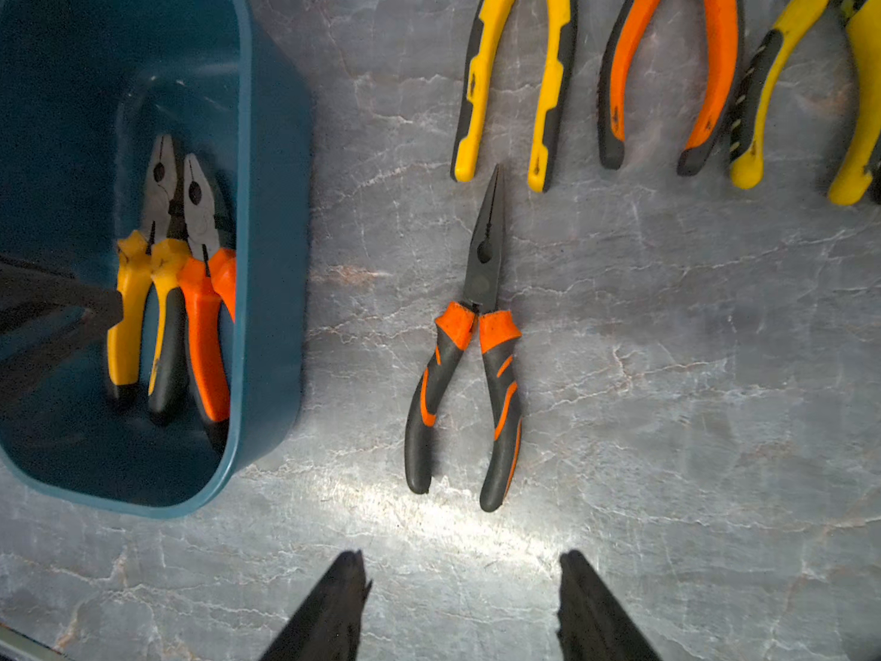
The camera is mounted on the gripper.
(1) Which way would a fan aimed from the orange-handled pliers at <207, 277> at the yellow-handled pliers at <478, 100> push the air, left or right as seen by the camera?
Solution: right
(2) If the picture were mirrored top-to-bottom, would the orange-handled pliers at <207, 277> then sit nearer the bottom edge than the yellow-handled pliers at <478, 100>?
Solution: no
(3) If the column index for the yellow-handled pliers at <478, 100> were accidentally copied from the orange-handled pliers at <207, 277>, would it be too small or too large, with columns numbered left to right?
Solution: too small
